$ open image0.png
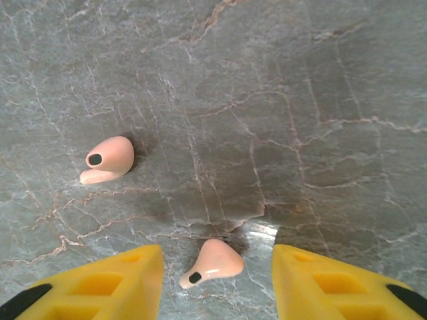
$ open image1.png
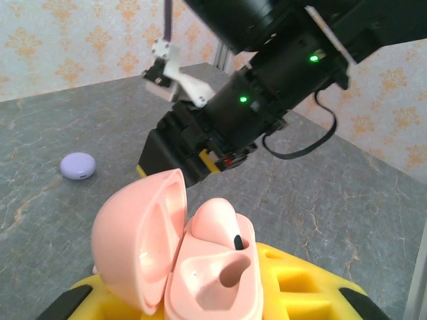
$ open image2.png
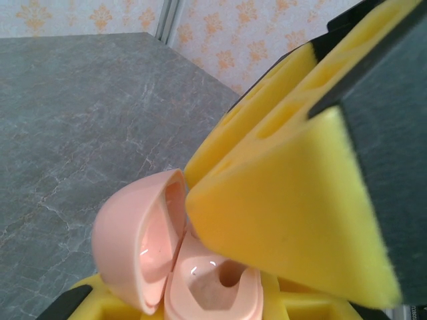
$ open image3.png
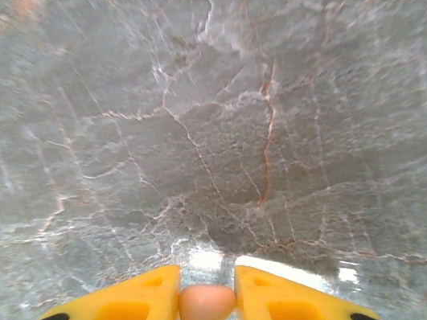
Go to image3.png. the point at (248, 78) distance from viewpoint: 0.090 metres
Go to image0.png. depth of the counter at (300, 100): 0.076 metres
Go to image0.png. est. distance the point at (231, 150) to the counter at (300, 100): 0.027 metres
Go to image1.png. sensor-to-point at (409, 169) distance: 0.636 metres
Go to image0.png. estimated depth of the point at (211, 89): 0.083 metres
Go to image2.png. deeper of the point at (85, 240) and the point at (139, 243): the point at (85, 240)
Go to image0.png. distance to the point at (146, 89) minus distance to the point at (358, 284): 0.026 metres
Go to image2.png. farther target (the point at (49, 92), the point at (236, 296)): the point at (49, 92)
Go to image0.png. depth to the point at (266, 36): 0.074 metres
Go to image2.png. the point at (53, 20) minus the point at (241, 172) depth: 0.446 metres
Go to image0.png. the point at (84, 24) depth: 0.091 metres
